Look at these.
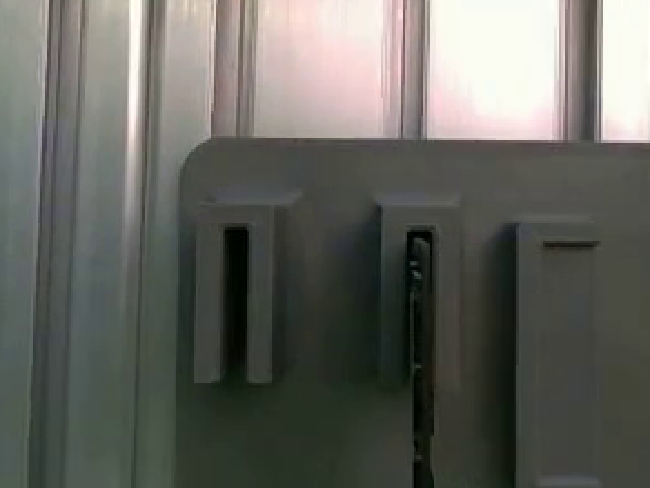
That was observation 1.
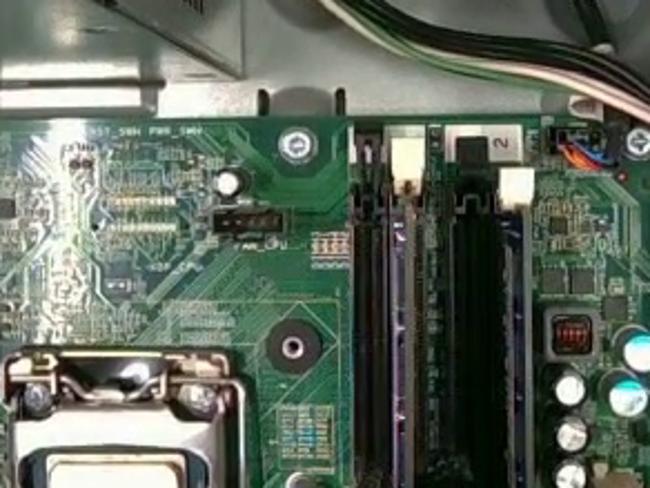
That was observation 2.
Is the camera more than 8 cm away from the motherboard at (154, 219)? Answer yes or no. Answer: Yes.
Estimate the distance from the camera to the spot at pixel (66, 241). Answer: That's 19.5 cm.
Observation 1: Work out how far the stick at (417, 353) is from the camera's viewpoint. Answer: It's roughly 17.3 cm from the lens.
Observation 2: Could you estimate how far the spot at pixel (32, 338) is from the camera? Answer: About 19.7 cm from the camera.
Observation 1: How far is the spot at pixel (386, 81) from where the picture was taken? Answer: 19.8 cm, roughly.
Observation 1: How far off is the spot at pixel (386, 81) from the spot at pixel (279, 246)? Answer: They're about 4.6 cm apart.
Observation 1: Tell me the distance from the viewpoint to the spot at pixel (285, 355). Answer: I'd estimate 19.6 cm.
